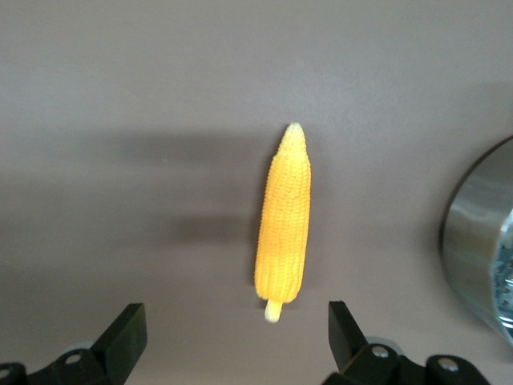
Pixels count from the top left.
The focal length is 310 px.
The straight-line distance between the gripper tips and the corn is 12.7 cm.
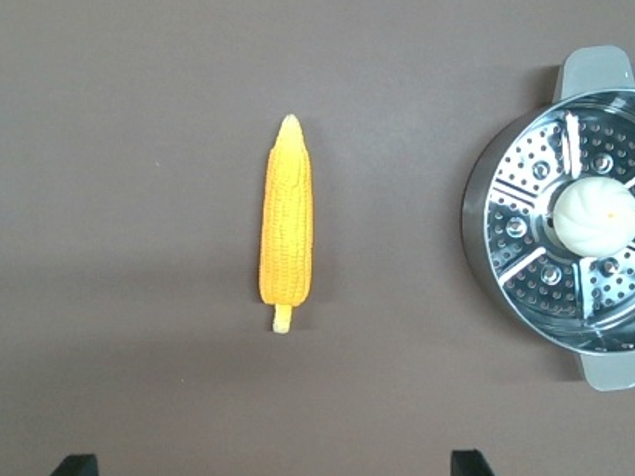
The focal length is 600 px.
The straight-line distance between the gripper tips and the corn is 38.9 cm.
